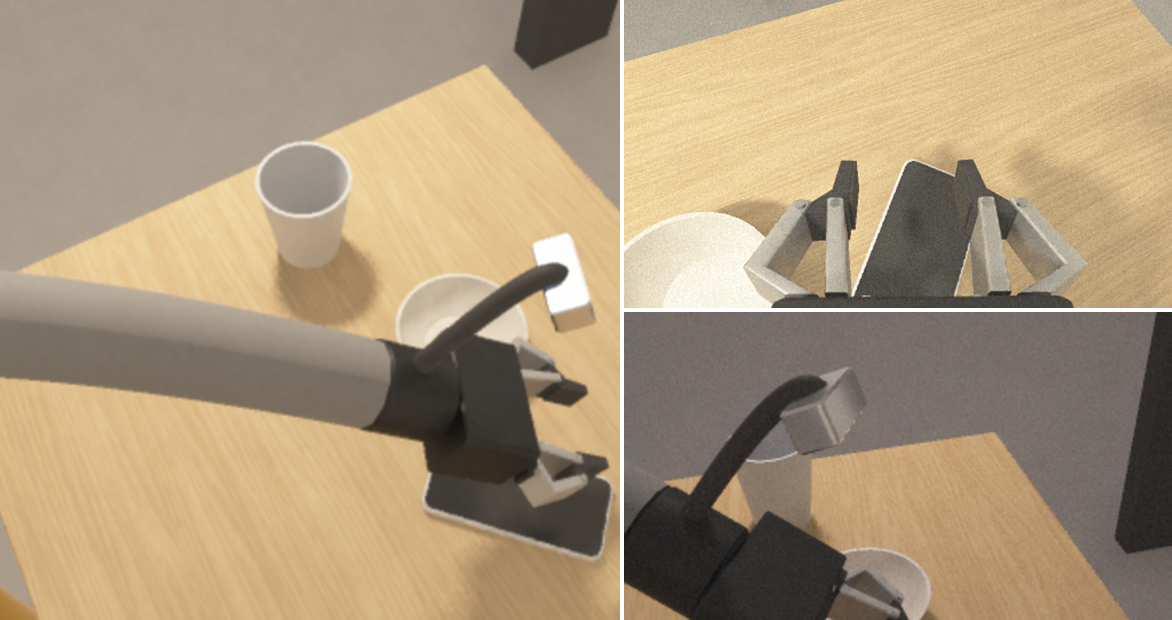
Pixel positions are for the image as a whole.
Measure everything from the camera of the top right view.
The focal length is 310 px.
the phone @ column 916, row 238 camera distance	9 inches
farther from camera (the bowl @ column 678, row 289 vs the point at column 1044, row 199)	The point at column 1044, row 199
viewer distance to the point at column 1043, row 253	5 inches
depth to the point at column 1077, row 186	11 inches
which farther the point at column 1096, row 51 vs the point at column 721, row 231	The point at column 1096, row 51
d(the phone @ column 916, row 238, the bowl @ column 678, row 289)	7 inches
